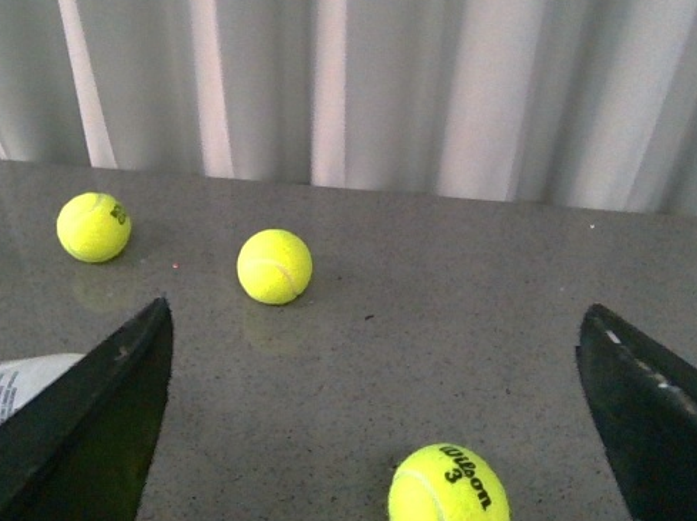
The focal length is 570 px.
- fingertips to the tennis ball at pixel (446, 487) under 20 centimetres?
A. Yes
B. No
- B
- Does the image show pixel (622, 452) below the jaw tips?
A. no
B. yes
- B
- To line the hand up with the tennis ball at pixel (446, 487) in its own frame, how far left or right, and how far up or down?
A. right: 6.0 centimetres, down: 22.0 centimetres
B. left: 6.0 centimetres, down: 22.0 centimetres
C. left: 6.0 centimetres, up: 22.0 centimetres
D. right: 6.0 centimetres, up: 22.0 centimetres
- A
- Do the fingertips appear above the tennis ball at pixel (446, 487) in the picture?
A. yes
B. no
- A
